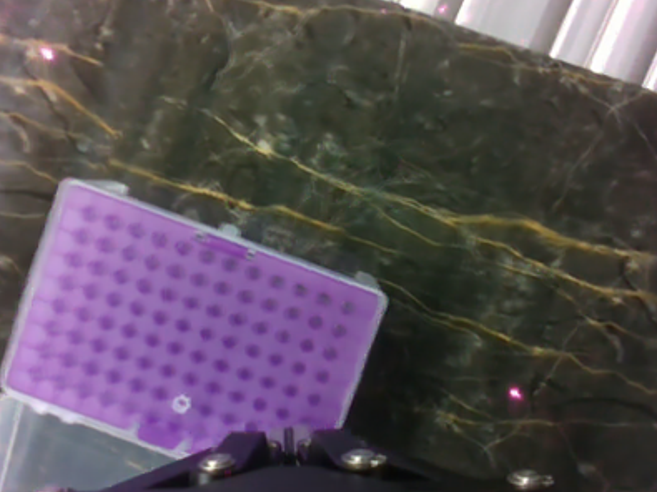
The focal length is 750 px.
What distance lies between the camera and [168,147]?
1.014ft

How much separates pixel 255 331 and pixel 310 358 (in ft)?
0.072

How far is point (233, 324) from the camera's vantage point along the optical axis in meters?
0.271

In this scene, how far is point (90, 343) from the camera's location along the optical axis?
27.3cm

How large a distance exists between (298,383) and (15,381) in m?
0.104

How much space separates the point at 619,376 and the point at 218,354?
6.52 inches

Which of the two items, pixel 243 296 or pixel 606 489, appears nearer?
pixel 243 296

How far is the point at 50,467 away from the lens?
322 millimetres

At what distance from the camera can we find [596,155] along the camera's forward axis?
1.003 ft

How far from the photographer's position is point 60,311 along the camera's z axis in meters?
0.272

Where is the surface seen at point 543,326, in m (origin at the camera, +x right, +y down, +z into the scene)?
(0.088, 0.033, 0.314)

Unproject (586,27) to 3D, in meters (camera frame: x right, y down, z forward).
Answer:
(0.102, -0.087, 0.301)

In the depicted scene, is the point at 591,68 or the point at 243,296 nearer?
the point at 243,296

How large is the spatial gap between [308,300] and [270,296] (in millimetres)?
14

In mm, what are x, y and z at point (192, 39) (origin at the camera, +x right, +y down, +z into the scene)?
(-56, -85, 304)

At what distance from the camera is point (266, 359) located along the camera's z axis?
0.272 m

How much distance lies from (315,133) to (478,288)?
0.093m

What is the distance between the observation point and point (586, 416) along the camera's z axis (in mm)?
317

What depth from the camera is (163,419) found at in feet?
0.900

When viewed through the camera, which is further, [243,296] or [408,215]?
[408,215]

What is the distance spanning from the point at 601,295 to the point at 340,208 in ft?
0.367
